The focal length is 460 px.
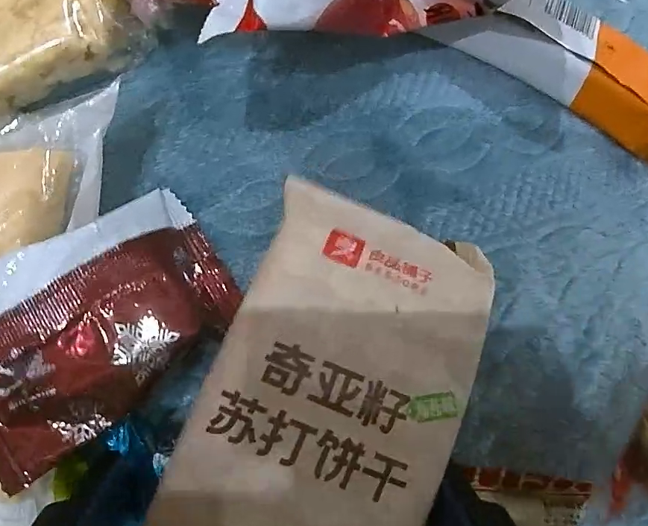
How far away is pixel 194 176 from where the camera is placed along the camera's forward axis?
0.440 ft

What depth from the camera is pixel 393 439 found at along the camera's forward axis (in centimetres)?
9.6

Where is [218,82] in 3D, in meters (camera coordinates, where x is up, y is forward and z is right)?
(0.061, 0.141, -0.033)

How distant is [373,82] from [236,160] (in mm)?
51

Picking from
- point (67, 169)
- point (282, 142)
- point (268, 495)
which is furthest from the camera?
point (282, 142)

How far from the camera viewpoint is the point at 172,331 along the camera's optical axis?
10.5 centimetres

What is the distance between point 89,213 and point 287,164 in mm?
58

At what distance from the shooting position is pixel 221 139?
13.6 centimetres

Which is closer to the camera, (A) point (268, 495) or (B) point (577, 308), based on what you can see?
(A) point (268, 495)

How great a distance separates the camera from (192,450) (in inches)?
3.45

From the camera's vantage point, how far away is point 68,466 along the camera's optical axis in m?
0.09

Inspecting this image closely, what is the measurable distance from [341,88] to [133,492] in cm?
13.1

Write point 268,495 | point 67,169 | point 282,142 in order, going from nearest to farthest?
point 268,495
point 67,169
point 282,142

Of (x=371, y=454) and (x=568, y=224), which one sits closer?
(x=371, y=454)

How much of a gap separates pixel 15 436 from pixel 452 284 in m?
0.11

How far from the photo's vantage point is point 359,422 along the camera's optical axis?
9.6 centimetres

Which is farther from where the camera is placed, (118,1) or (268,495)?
(118,1)

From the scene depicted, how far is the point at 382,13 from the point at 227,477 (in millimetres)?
125

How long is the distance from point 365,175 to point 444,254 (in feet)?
0.11

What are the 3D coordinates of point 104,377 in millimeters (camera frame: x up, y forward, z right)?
(-25, 94, -50)

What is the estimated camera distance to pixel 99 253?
0.10m

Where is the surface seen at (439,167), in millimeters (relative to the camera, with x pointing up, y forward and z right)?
(29, 134, 35)

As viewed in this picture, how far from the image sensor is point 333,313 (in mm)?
103
